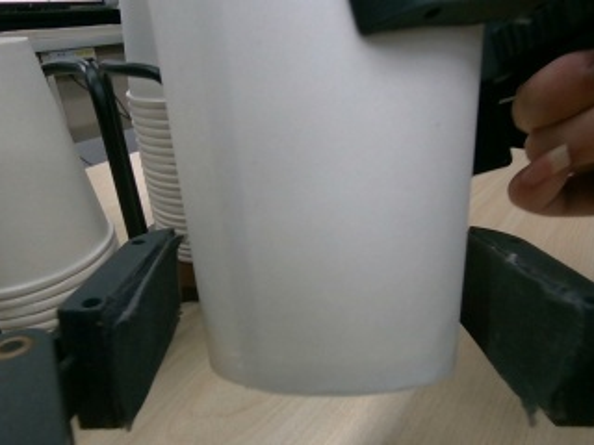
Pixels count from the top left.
1. How much extra depth does the surface at <496, 221> have over the surface at <210, 384>?
5.0 in
2. Range to the surface at <516, 286>?
2.9 in
3. Which is the more faraway one, the surface at <353, 112> or the surface at <73, 67>?
the surface at <73, 67>
4. Need depth of the surface at <314, 39> from the camera.
2.7 in
5. From where this photo was taken, how far away is the surface at <375, 195>?
3.0 in
